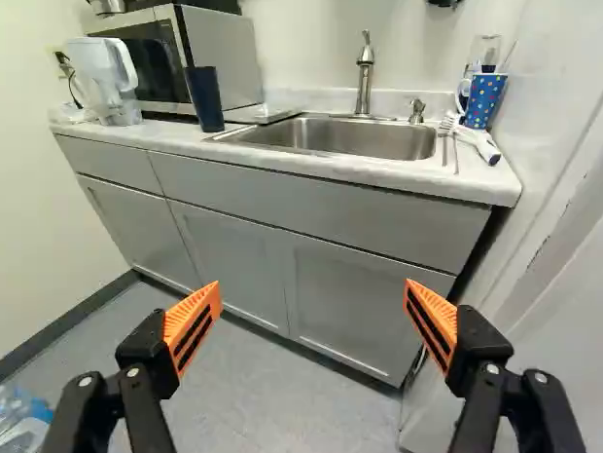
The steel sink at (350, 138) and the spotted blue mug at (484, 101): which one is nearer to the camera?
spotted blue mug
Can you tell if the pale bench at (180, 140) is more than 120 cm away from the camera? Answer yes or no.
no
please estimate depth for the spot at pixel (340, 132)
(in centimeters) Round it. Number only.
87
